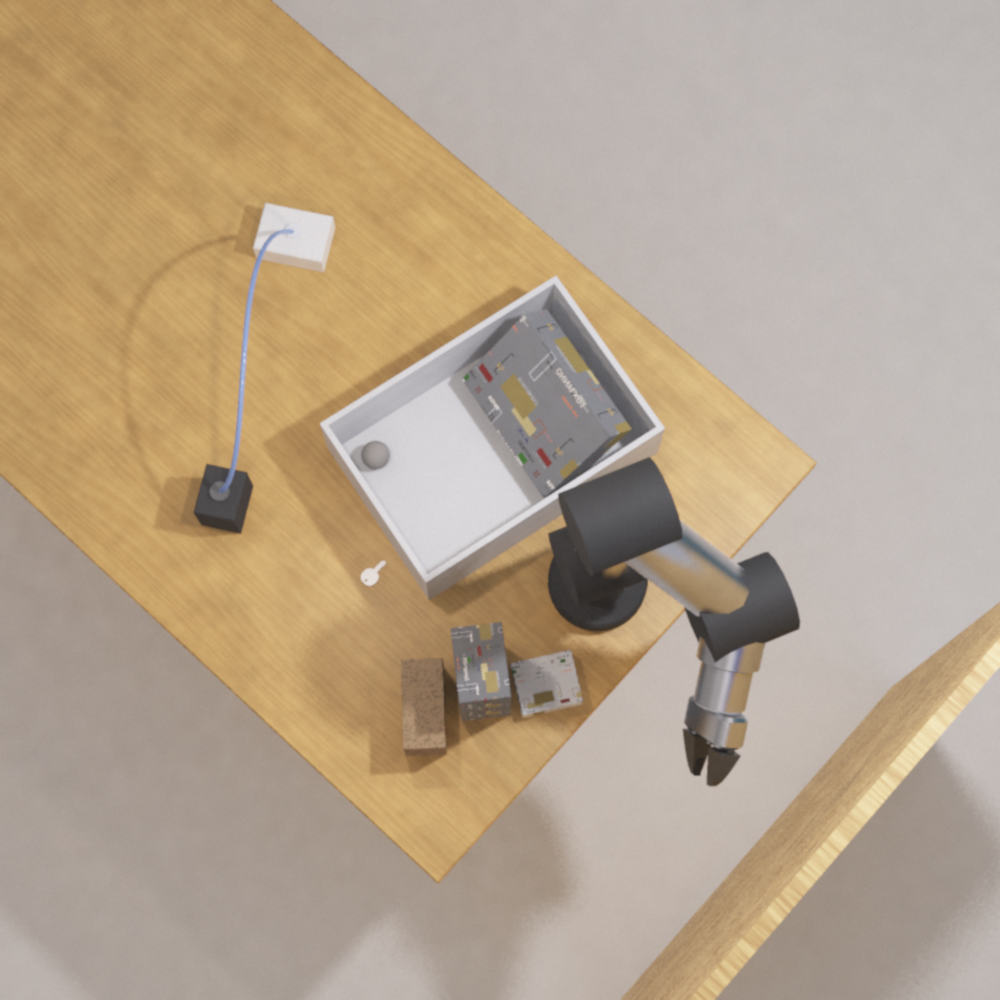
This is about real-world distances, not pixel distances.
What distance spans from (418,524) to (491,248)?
0.42 meters

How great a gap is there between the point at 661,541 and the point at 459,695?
39.2 centimetres

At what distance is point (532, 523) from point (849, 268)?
119.8 centimetres

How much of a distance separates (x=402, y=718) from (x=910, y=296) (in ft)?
4.86

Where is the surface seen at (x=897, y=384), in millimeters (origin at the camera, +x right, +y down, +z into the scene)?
(716, -208, 3491)

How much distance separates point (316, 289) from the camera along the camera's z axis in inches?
108.73

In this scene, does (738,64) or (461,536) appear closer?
(461,536)

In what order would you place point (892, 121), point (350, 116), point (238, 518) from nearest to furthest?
point (238, 518)
point (350, 116)
point (892, 121)

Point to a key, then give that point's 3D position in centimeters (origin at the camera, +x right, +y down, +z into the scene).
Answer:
(372,574), at (-17.5, 10.2, 265.6)

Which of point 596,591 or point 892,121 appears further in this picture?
point 892,121

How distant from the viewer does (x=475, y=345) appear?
266.9 cm

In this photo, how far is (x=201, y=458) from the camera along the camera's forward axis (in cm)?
270.0

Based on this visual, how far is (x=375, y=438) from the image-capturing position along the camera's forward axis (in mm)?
2704

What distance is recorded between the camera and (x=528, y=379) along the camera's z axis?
2.62m

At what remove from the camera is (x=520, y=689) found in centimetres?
259.2

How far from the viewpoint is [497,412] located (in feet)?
8.73

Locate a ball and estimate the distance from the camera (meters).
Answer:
(375, 455), 2.658 meters

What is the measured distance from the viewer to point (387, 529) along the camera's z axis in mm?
2593

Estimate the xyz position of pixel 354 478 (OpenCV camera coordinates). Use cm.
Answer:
(-19.5, -2.9, 259.7)
